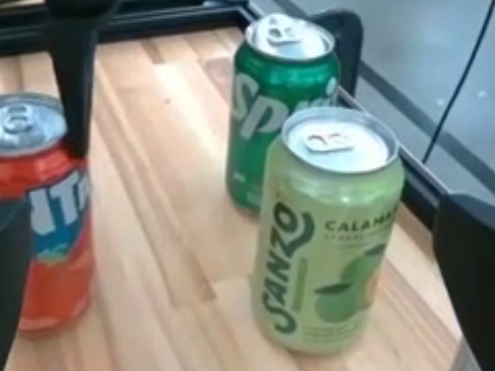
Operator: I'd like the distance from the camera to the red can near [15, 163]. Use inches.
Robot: Roughly 11.9 inches from the viewpoint.
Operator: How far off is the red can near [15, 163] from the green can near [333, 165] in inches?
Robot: It's about 5.6 inches.
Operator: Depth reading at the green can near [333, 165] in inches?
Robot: The camera is 11.8 inches from the green can near [333, 165].
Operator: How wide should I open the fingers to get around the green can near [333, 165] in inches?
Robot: Roughly 2.3 inches.
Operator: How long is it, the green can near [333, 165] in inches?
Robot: I'd say 5.0 inches.
